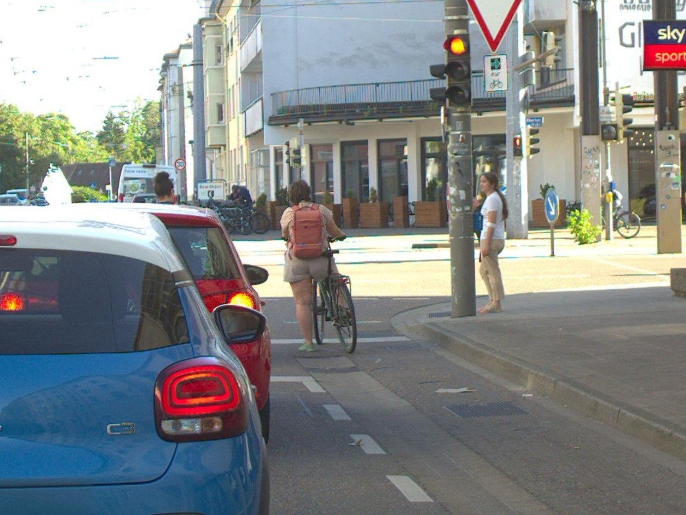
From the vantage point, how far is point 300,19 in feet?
243

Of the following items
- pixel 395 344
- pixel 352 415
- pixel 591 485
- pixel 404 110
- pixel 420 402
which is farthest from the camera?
pixel 404 110

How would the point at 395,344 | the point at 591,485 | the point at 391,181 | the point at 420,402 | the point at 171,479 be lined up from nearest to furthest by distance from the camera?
the point at 171,479 → the point at 591,485 → the point at 420,402 → the point at 395,344 → the point at 391,181

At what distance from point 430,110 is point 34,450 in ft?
202

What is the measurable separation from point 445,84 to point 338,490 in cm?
6398

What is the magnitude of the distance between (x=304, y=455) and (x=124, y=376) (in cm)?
675

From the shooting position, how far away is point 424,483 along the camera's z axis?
11.2 m

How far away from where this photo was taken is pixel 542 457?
472 inches

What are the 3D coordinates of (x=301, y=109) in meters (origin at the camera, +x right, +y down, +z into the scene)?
(-1.45, -5.16, 73.11)

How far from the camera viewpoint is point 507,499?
10.7m

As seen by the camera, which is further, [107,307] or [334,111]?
[334,111]

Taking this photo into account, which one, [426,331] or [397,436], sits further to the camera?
[426,331]

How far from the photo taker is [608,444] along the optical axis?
1249cm

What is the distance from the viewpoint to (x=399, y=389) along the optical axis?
1681 centimetres

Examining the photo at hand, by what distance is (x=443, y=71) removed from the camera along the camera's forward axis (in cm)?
7430

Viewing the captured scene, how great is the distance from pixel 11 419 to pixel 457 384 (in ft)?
37.5

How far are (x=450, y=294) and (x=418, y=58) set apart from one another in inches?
1797

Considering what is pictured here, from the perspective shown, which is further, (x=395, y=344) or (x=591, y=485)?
(x=395, y=344)

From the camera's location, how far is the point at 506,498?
1073cm

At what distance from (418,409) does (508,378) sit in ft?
7.79

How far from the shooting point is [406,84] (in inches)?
2920

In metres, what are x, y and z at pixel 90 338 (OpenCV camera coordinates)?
(-0.69, 0.22, 5.65)

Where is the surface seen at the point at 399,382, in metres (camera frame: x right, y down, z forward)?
(0.47, 1.03, 17.26)
